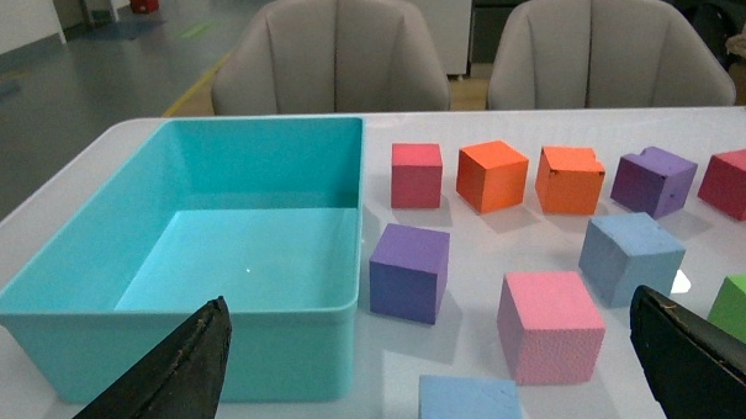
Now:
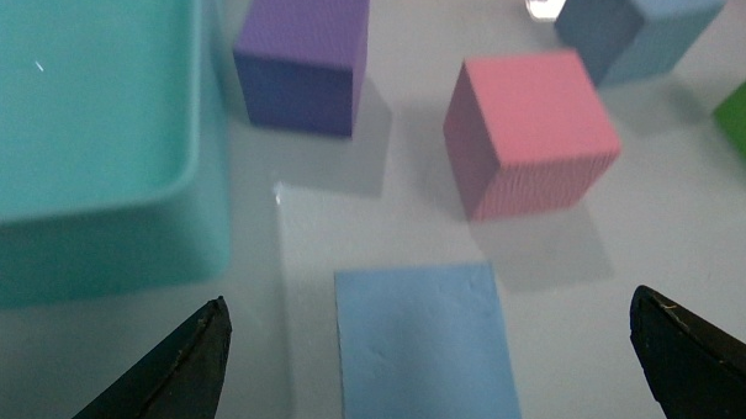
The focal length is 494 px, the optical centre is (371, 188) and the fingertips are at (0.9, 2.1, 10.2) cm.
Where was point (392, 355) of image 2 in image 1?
out of view
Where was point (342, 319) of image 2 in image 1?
[423, 401]
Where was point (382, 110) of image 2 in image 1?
[456, 310]
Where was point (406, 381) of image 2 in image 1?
out of view
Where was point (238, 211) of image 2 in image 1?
[357, 364]
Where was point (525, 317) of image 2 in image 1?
out of view
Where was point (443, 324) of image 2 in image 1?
[483, 409]
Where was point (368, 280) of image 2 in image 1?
[439, 381]
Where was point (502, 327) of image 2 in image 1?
[520, 416]
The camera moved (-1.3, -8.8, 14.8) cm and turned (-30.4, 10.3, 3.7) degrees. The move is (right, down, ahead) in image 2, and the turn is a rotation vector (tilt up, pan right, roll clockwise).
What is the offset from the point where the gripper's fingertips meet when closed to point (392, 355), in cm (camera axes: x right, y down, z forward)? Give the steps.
In image 1: out of view, so can't triangulate
Estimated depth ≈ 17.1 cm
Right of the camera = (x − centre x) × depth / focal length = (392 − 371) × 17.1 / 494 = 0.7 cm
Down from the camera = (y − centre y) × depth / focal length = (355 − 188) × 17.1 / 494 = 5.8 cm
From the fingertips = (right, down, depth) − fingertips = (0.7, 5.8, 17.1) − (0.9, 2.1, 10.2) = (-0.2, 3.7, 6.9) cm
Would closing now pinch that exact spot? no
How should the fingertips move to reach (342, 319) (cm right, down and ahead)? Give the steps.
In image 1: (423, 401)
Lens distortion: small
Without the rotation = (423, 401) rotated by (30.4, -10.3, -3.7) degrees = (336, 125)
Shift in y = 125 − 319 = -194 px
Pixels from centre = 125 − 188 = -63 px
Depth = (focal length × move down − pixels from centre × move ahead) / shift = (494 × (-8.8) − (-63) × 14.8) / (-194) = (-4347.2 − (-932.4)) / (-194) = -3414.8 / (-194) = 17.6 cm
Right of the camera = (x − centre x) × depth / focal length = (342 − 371) × 17.6 / 494 = -1.0 cm
Down from the camera = (y − centre y) × depth / focal length = (319 − 188) × 17.6 / 494 = 4.7 cm
From the fingertips = (right, down, depth) − fingertips = (-1.0, 4.7, 17.6) − (0.9, 2.1, 10.2) = (-1.9, 2.6, 7.4) cm
Would closing now pinch that exact spot? no
